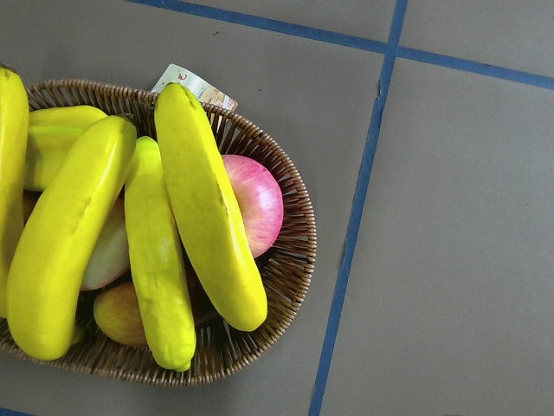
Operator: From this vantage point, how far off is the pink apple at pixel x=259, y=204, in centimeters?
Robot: Approximately 28.2 cm.
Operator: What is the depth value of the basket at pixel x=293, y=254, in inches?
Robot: The camera is 13.2 in from the basket at pixel x=293, y=254.
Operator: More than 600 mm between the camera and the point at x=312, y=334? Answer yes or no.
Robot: no
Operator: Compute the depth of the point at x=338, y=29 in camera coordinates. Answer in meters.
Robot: Depth: 0.361 m.
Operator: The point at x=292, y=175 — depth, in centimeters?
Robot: Estimated at 32.0 cm.
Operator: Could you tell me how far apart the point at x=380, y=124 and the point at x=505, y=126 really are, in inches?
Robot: Roughly 4.4 in in a straight line.
